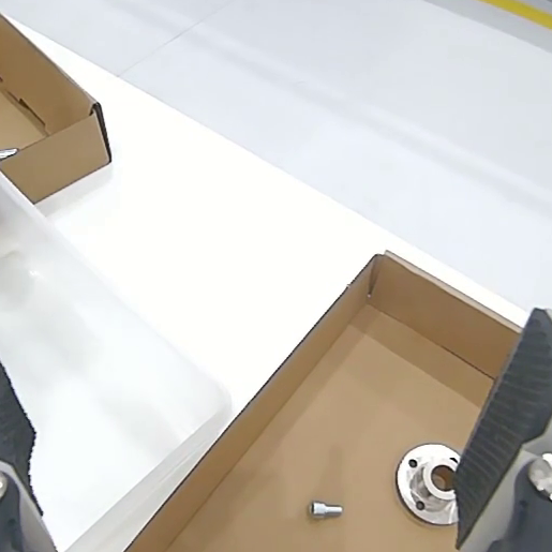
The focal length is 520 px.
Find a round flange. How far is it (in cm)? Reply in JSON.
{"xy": [421, 478], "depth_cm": 35.1}
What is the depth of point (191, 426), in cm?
37.5
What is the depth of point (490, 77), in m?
1.29
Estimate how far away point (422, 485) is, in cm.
34.9
